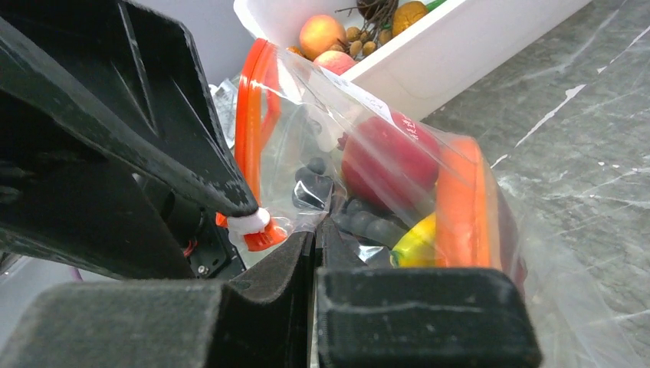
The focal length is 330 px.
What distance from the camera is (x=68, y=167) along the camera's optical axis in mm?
126

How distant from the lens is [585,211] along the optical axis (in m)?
0.298

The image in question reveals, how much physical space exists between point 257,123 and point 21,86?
0.073 metres

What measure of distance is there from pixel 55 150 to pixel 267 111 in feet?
0.273

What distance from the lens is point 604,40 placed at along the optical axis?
0.369 metres

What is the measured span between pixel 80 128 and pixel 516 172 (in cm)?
36.2

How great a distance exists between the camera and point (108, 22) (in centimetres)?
11.0

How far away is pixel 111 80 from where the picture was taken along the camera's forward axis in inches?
4.03

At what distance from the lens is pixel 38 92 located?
8.1 centimetres

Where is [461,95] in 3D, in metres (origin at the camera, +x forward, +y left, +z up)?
(0.414, -0.163, 0.109)

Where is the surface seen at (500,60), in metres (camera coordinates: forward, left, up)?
(0.394, -0.202, 0.146)

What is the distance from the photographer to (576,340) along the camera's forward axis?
25.8cm

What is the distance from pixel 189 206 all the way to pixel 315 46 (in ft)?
0.987

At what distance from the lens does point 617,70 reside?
0.347 m

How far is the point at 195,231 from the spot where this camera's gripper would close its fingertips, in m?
0.382

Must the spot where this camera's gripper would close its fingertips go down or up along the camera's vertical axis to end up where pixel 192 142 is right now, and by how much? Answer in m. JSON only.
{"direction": "up", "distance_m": 0.032}

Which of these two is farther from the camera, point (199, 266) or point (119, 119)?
point (199, 266)

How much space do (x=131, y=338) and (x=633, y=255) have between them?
0.360 m

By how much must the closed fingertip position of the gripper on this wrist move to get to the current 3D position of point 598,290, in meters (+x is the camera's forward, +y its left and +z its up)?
(0.119, -0.223, -0.070)

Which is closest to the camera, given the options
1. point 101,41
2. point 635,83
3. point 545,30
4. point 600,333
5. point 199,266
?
point 101,41

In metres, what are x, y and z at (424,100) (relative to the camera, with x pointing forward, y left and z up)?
(0.385, -0.108, 0.095)

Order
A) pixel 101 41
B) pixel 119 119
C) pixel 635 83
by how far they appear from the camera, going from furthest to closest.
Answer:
1. pixel 635 83
2. pixel 101 41
3. pixel 119 119

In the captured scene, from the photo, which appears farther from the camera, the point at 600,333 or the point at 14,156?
the point at 600,333

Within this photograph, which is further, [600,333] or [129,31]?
[600,333]

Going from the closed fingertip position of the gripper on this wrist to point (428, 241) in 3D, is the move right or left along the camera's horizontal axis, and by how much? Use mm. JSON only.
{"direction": "right", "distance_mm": 61}

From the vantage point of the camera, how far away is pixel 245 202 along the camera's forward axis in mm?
107

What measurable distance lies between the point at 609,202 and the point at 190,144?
0.349 metres
